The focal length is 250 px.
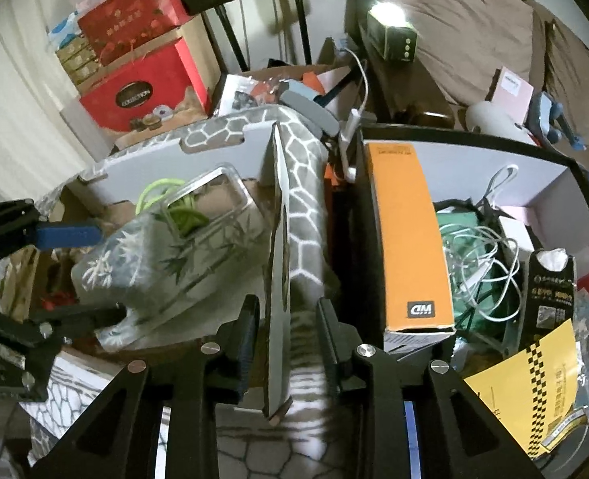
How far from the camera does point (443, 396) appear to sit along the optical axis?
0.05m

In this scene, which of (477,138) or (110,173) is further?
(110,173)

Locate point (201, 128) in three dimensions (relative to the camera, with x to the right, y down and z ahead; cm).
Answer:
(-10.2, -12.4, 23.7)

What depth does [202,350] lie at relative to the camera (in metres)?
0.07

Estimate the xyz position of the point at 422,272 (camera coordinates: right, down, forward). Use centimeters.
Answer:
(6.8, 1.7, 11.6)

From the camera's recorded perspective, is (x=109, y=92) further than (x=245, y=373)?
Yes

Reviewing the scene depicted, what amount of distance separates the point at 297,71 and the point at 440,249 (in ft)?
2.10

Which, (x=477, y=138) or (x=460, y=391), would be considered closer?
(x=460, y=391)

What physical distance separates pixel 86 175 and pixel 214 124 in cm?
20.8

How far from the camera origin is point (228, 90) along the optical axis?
22.17 inches

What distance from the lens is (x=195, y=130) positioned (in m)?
0.23

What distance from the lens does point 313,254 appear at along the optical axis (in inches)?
7.53

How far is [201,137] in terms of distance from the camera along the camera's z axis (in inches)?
9.22

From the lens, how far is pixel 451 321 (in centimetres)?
9.9

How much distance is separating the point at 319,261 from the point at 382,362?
4.90 inches

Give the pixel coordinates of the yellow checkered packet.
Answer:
(534, 393)

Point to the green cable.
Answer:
[173,208]

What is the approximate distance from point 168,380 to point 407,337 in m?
0.11

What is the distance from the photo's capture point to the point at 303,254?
0.612 ft
